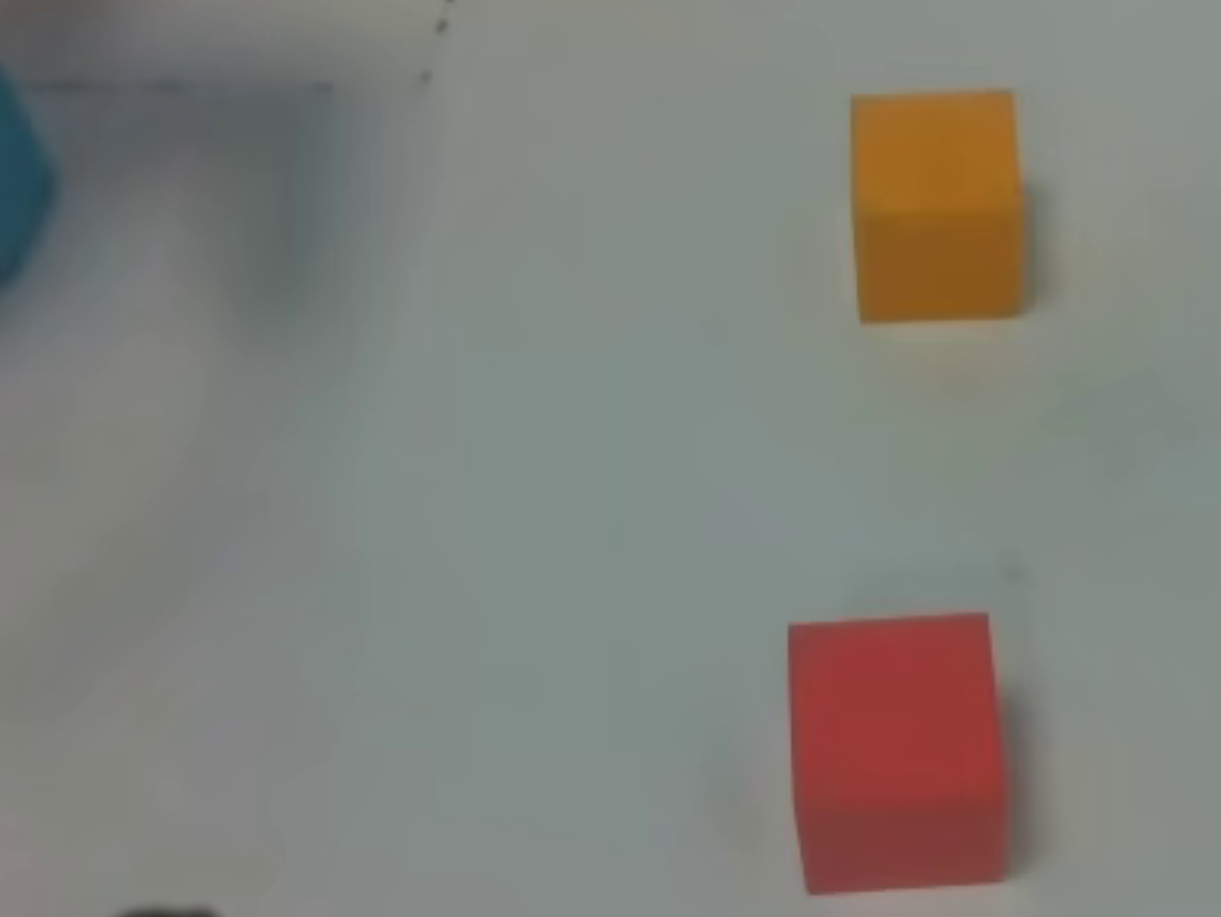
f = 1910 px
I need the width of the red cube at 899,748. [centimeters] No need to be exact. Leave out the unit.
4

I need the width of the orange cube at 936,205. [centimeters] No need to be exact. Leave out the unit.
4

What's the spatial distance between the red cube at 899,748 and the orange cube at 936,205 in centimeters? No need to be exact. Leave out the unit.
14

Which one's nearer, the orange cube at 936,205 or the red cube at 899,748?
red cube

